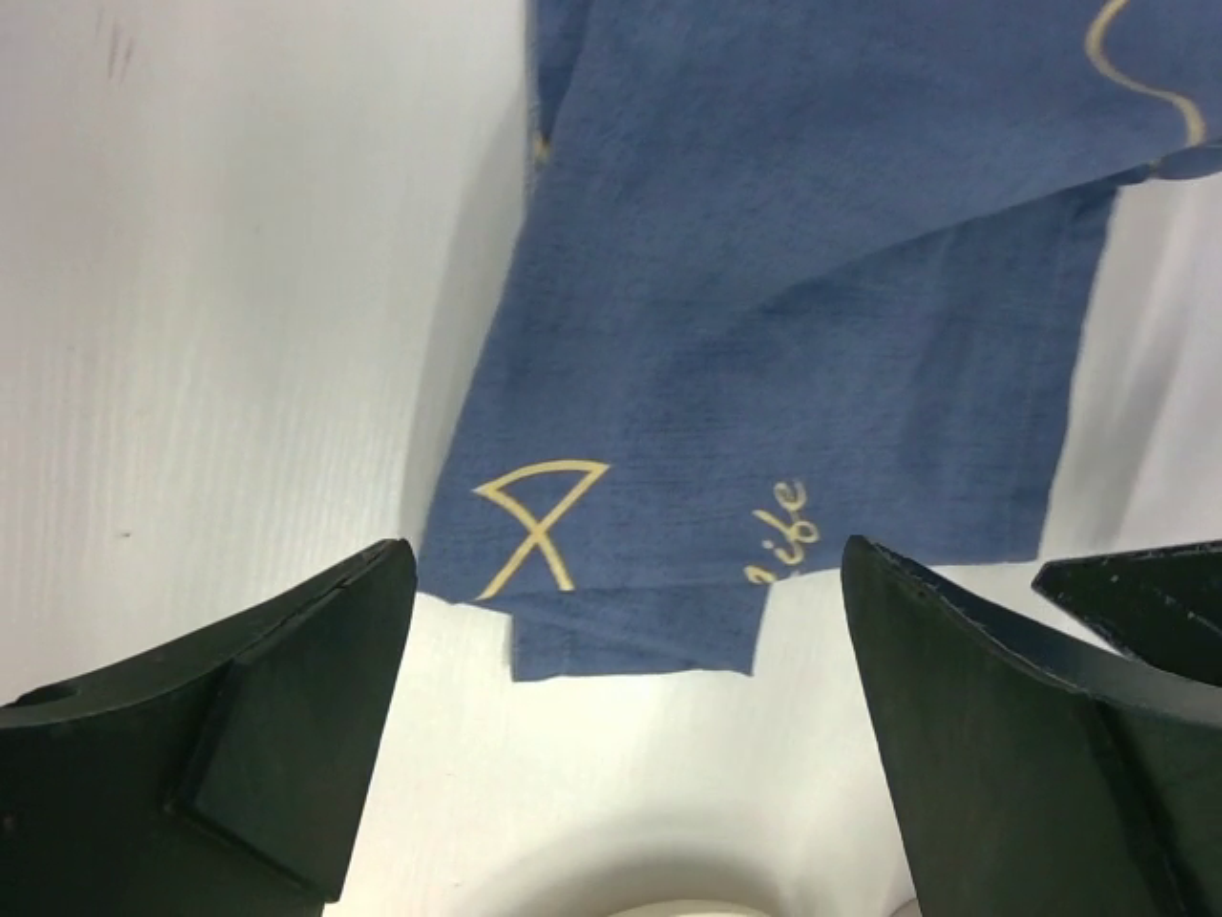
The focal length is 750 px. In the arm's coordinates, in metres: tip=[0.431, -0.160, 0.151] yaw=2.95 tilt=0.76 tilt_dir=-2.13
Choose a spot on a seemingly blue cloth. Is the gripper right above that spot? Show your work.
Seemingly blue cloth: at (787, 325)
Where the gripper would land: (518, 457)
Gap right in the image: about 0.105 m
Gap up in the image: about 0.046 m
Image right, in the arm's axes = (cos(yaw), sin(yaw)) = (cos(2.95), sin(2.95)) = (-0.982, 0.190)
Image up, in the arm's axes = (-sin(yaw), cos(yaw)) = (-0.190, -0.982)
Move = gap right * image right + gap up * image up = 0.105 * (-0.982, 0.190) + 0.046 * (-0.190, -0.982) = (-0.112, -0.025) m
Target = tip + move = (0.431, -0.160) + (-0.112, -0.025) = (0.319, -0.185) m
Distance to move = sqrt((-0.112)^2 + (-0.025)^2) = 0.115 m
Lined up (within 0.02 m)? 0.115 >= 0.02, so no
